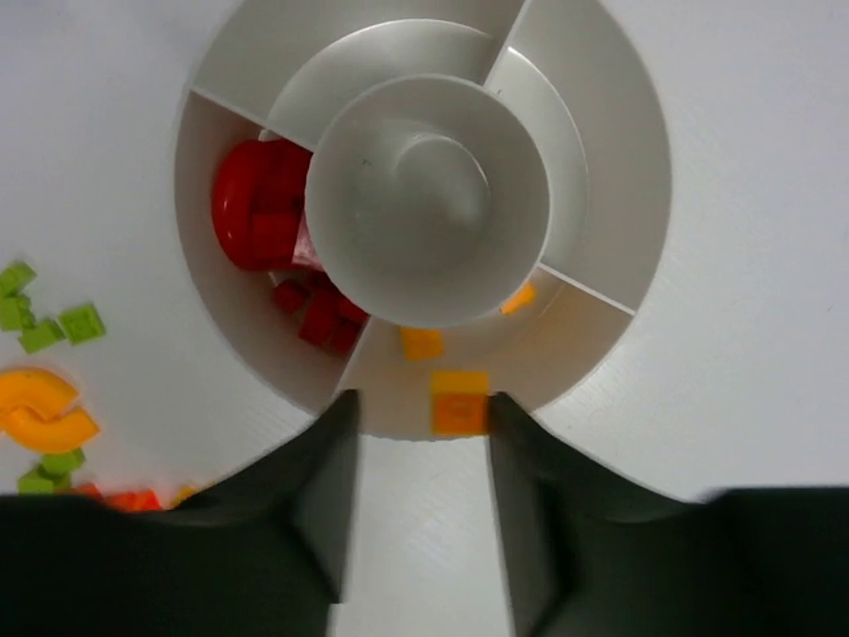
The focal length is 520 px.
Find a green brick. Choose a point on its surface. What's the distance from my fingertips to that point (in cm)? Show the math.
Where the fingertips would meet: pixel (424, 401), depth ≈ 14.9 cm
Green brick: pixel (81, 321), depth ≈ 24.4 cm
Ahead = object depth − fingertip depth = 24.4 − 14.9 = 9.5 cm
Right of the fingertips ≈ -16.4 cm
Down from the fingertips ≈ -2.3 cm
Total distance = √(ahead² + right² + down²) = √(9.5² + (-16.4)² + (-2.3)²) = 19.1 cm
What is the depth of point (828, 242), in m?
0.257
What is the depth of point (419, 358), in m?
0.217
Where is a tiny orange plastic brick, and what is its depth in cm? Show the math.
Pixel: (458, 392)
Opposite edges: (460, 372), (460, 435)
Apparent span = 435 − 372 = 63 px
Physical span ≈ 1.8 cm
Distance = focal length × physical span ÷ apparent span = 520 × 1.8 ÷ 63 = 14.9 cm
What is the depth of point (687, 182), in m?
0.247
